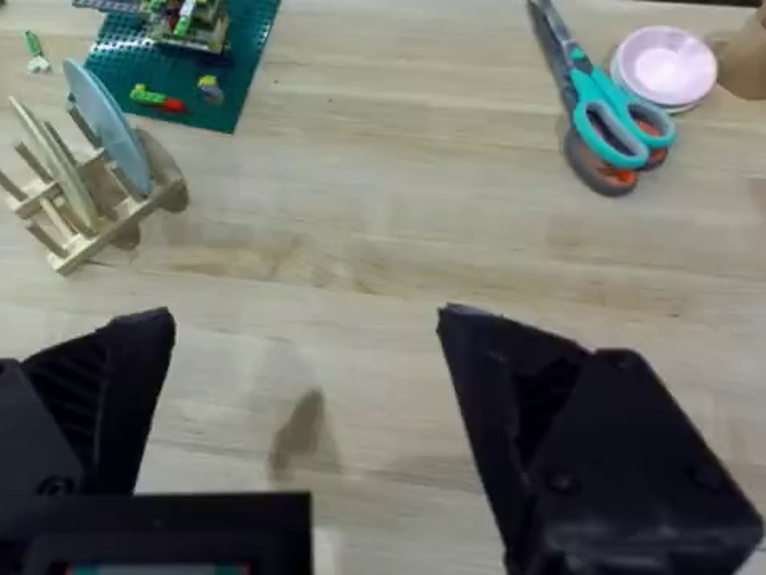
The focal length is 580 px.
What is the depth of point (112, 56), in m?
0.552
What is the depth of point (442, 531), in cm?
40.2
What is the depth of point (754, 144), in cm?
48.7
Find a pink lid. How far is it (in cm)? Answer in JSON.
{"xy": [666, 63], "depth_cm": 50.1}
